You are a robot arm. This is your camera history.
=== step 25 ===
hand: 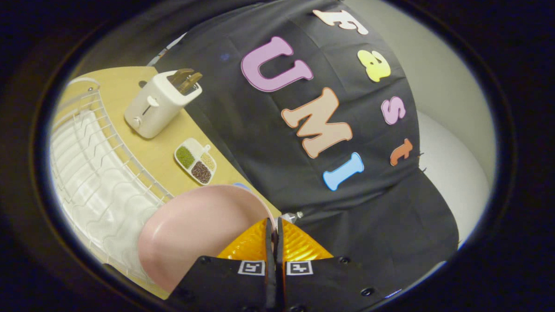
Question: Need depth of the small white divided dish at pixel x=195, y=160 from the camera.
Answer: 49.0 centimeters

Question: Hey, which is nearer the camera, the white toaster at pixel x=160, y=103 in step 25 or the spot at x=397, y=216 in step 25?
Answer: The white toaster at pixel x=160, y=103 in step 25

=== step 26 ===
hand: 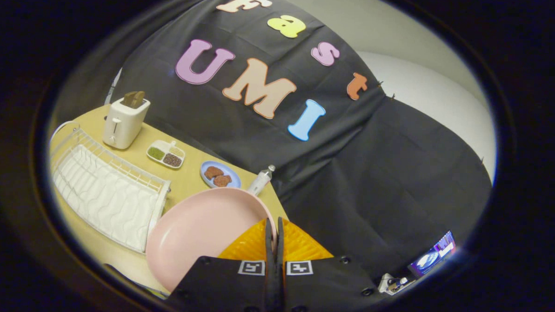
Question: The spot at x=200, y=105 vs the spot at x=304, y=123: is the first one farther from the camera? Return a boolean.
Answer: False

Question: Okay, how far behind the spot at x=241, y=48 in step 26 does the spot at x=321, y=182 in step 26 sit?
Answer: 52.7 centimeters

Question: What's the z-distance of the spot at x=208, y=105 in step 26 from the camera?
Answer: 75.8 centimeters

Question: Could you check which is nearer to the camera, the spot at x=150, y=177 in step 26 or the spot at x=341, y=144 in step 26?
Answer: The spot at x=150, y=177 in step 26

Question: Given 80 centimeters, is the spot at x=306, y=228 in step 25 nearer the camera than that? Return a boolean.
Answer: False

